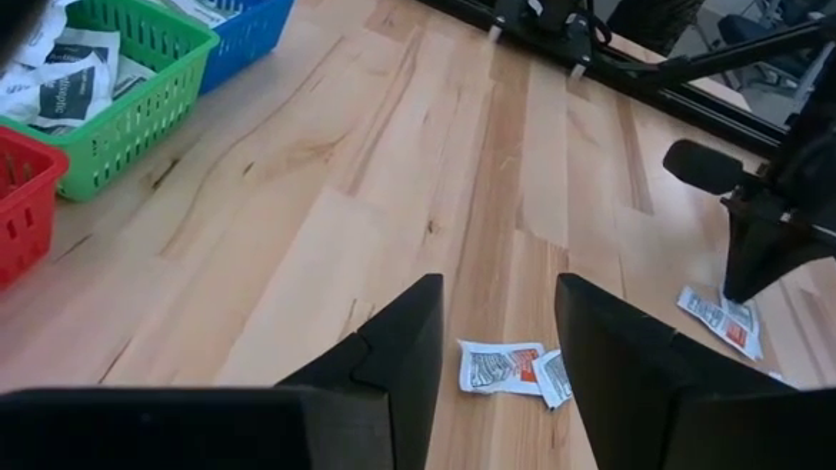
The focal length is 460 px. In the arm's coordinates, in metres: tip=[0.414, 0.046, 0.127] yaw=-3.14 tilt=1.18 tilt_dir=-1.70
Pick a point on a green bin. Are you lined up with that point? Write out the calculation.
Green bin: at (87, 87)
Going straight down, the gripper lands: below the picture
Gap right in the picture ~ -0.182 m
Gap up in the picture ~ 0.144 m
Picture right, in the arm's axes = (cos(yaw), sin(yaw)) = (cos(-3.14), sin(-3.14)) = (-1.000, -0.002)
Picture up, in the arm's axes = (-sin(yaw), cos(yaw)) = (0.002, -1.000)
Move = gap right * picture right + gap up * picture up = -0.182 * (-1.000, -0.002) + 0.144 * (0.002, -1.000) = (0.182, -0.144) m
Goal = tip + move = (0.414, 0.046) + (0.182, -0.144) = (0.596, -0.098) m
Distance to move = sqrt(0.182**2 + (-0.144)**2) = 0.232 m
Lined up (within 0.02 m)? 0.232 >= 0.02, so no
